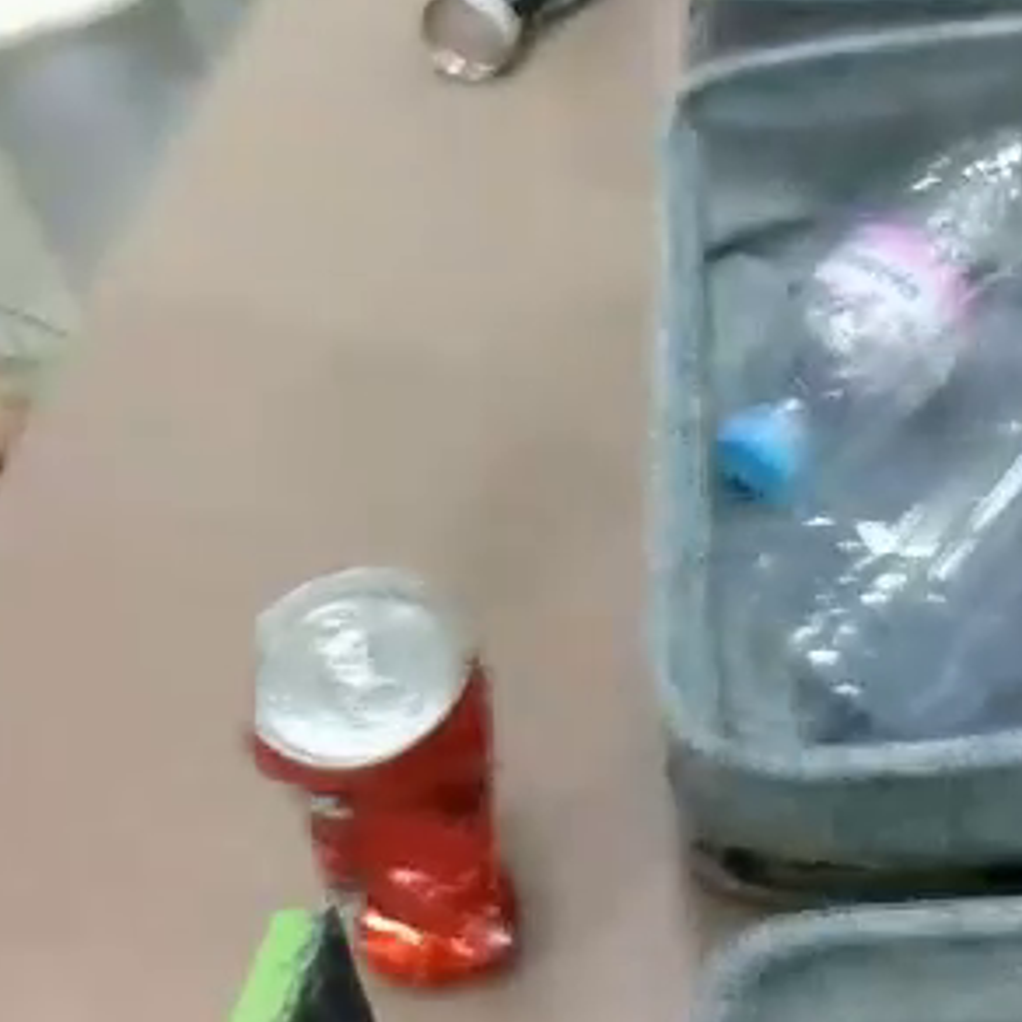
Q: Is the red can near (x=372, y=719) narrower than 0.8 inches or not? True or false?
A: false
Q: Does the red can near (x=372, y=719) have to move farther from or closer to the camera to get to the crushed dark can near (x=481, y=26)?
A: farther
